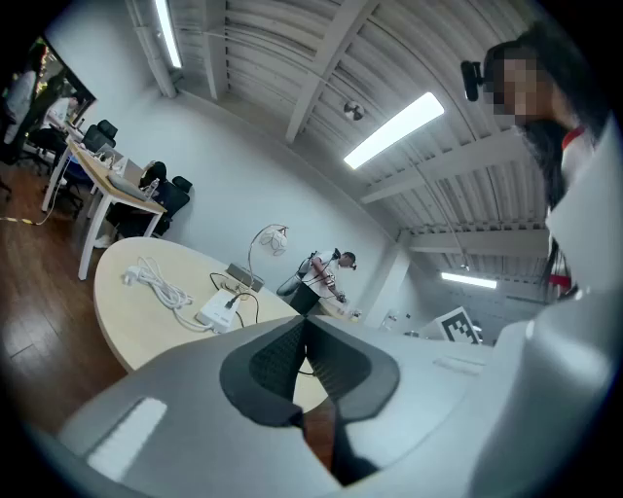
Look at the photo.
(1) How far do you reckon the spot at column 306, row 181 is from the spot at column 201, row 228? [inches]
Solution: around 69.1 inches
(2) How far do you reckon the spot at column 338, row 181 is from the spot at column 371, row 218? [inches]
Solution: around 40.1 inches
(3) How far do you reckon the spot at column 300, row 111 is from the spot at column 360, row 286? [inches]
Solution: around 123.6 inches
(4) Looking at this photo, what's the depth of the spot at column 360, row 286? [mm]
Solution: around 2864 millimetres
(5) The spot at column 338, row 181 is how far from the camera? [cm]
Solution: around 249.2 centimetres
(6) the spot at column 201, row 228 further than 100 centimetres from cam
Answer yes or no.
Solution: yes
